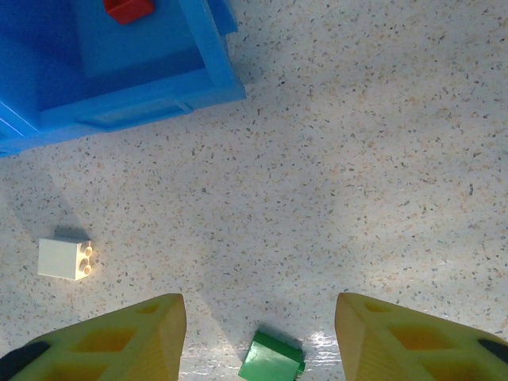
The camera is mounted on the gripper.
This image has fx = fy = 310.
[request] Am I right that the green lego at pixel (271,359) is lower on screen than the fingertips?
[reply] yes
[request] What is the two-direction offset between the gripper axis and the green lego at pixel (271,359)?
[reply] 0.4 in right, 5.4 in down
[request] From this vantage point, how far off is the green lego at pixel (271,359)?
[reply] around 8.9 in
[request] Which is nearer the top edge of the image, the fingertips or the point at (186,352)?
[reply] the fingertips
